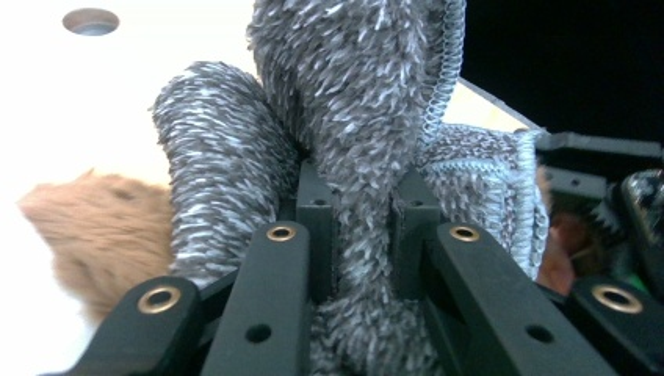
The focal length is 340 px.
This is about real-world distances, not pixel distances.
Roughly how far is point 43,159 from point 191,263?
0.212 meters

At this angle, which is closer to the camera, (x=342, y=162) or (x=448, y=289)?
(x=448, y=289)

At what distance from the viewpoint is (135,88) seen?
11.09 inches

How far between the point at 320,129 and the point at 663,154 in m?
0.143

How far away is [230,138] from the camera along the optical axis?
0.353 ft

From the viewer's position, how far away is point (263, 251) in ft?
0.233

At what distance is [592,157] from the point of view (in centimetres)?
14.3

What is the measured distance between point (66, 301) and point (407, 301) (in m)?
0.191

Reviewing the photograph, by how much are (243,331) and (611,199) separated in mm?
155

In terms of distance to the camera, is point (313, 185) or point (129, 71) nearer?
point (313, 185)

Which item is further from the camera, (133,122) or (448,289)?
(133,122)

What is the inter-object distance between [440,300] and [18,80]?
34.4 centimetres

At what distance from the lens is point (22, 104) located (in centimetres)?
25.1

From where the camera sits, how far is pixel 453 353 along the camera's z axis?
6.5cm

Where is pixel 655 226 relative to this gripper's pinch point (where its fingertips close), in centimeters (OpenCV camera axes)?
(11.3, 1.9, 1.6)

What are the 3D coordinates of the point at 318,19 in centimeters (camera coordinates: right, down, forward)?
(-0.4, -4.4, 8.9)

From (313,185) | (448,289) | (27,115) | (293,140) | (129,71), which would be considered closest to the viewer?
(448,289)

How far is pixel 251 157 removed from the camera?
4.31 inches

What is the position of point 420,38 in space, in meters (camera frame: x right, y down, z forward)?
(0.025, -0.042, 0.095)

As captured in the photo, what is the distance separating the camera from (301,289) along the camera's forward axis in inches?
2.37

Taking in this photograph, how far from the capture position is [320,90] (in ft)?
0.306

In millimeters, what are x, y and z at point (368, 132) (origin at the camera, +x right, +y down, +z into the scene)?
(10, -15, 92)

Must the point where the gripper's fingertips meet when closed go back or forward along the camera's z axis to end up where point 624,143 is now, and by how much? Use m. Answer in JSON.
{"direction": "forward", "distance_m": 0.036}

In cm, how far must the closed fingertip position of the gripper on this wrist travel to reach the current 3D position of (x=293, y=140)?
2.8

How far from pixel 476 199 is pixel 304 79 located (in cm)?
6.6

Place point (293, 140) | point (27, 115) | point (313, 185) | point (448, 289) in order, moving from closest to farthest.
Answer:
point (448, 289) → point (313, 185) → point (293, 140) → point (27, 115)

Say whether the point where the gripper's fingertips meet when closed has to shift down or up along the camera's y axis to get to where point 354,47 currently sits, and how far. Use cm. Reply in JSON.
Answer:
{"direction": "up", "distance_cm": 3.2}
